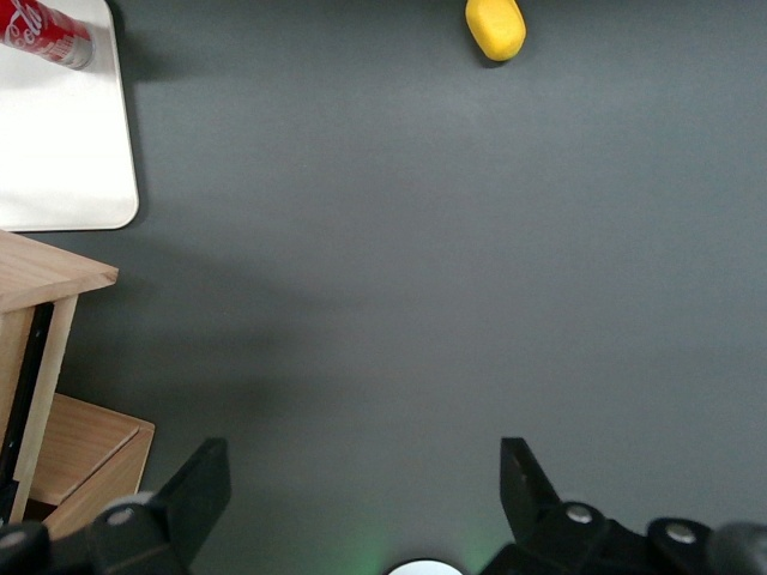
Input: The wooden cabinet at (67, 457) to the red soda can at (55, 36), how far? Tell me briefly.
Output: It's about 45 cm.
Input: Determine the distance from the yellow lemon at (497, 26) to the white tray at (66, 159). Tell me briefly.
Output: I'd say 52 cm.
